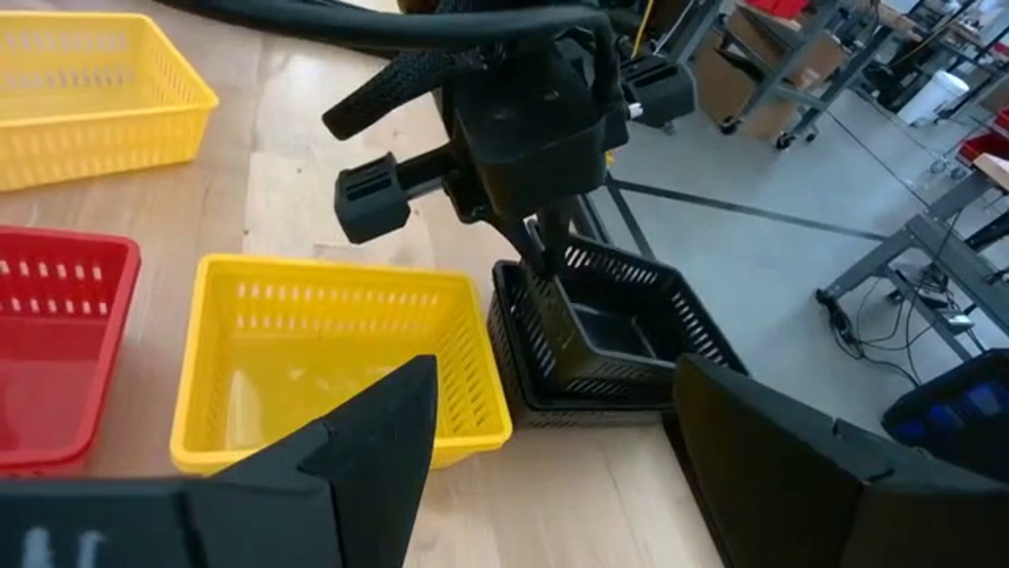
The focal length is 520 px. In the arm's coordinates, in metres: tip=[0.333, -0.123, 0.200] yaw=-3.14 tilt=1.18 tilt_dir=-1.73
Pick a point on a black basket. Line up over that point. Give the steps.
Black basket: pixel (618, 305)
Going straight down, the gripper lands: below the picture
Gap right in the picture: about 0.148 m
Gap up in the picture: about 0.221 m
Picture right, in the arm's axes = (cos(yaw), sin(yaw)) = (cos(-3.14), sin(-3.14)) = (-1.000, -0.002)
Picture up, in the arm's axes = (-sin(yaw), cos(yaw)) = (0.002, -1.000)
Move = gap right * picture right + gap up * picture up = 0.148 * (-1.000, -0.002) + 0.221 * (0.002, -1.000) = (-0.148, -0.221) m
New position = tip + move = (0.333, -0.123) + (-0.148, -0.221) = (0.185, -0.344) m
Distance to move = sqrt((-0.148)^2 + (-0.221)^2) = 0.266 m
Already lined up (within 0.02 m)? 0.266 >= 0.02, so no
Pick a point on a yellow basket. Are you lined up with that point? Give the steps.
Yellow basket: pixel (106, 100)
Going straight down, the gripper lands: below the picture
Gap right in the picture: about -0.262 m
Gap up in the picture: about 0.303 m
Picture right, in the arm's axes = (cos(yaw), sin(yaw)) = (cos(-3.14), sin(-3.14)) = (-1.000, -0.002)
Picture up, in the arm's axes = (-sin(yaw), cos(yaw)) = (0.002, -1.000)
Move = gap right * picture right + gap up * picture up = -0.262 * (-1.000, -0.002) + 0.303 * (0.002, -1.000) = (0.263, -0.302) m
New position = tip + move = (0.333, -0.123) + (0.263, -0.302) = (0.596, -0.425) m
Distance to move = sqrt(0.263^2 + (-0.302)^2) = 0.400 m
Lined up (within 0.02 m)? 0.400 >= 0.02, so no
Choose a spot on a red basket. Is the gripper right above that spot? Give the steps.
Red basket: pixel (68, 270)
Going straight down, the gripper lands: below the picture
Gap right in the picture: about -0.180 m
Gap up in the picture: about 0.116 m
Picture right, in the arm's axes = (cos(yaw), sin(yaw)) = (cos(-3.14), sin(-3.14)) = (-1.000, -0.002)
Picture up, in the arm's axes = (-sin(yaw), cos(yaw)) = (0.002, -1.000)
Move = gap right * picture right + gap up * picture up = -0.180 * (-1.000, -0.002) + 0.116 * (0.002, -1.000) = (0.180, -0.116) m
New position = tip + move = (0.333, -0.123) + (0.180, -0.116) = (0.513, -0.239) m
Distance to move = sqrt(0.180^2 + (-0.116)^2) = 0.214 m
Lined up (within 0.02 m)? 0.214 >= 0.02, so no
